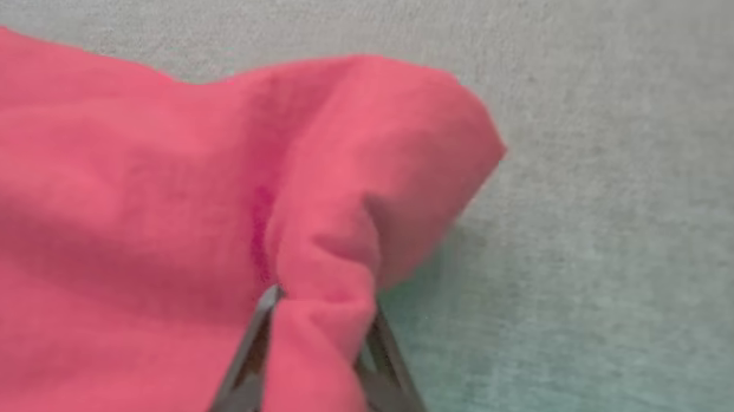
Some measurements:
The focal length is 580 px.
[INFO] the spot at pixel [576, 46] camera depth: 18.9cm
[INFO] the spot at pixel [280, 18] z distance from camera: 21.9cm
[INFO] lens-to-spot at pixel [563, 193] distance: 14.2cm
